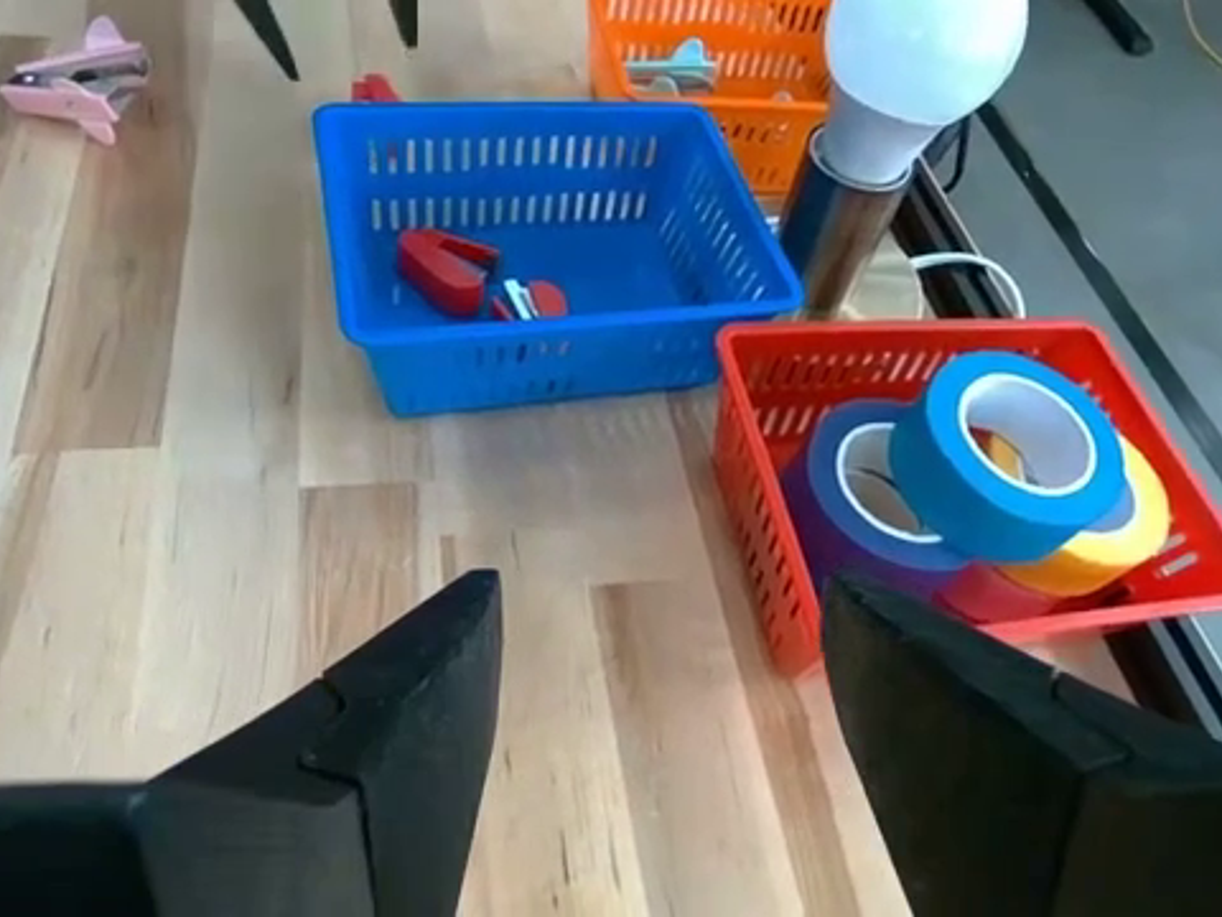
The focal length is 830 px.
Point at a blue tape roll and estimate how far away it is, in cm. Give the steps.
Pixel: (1001, 518)
Edge pixels: (929, 382), (1078, 531)
Span in the image = √((1078 - 929)² + (531 - 382)²) = 211 px
Physical span ≈ 5.7 cm
Depth = focal length · physical span / span in the image = 830 · 5.7 / 211 = 22.4 cm
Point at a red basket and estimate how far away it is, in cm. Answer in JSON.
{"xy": [798, 368], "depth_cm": 28.5}
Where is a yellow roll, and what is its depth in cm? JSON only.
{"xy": [1108, 548], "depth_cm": 25.1}
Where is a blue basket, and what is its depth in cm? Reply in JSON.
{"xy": [589, 187], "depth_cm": 34.5}
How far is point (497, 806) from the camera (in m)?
0.229
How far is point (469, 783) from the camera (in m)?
0.087
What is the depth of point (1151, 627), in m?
0.279
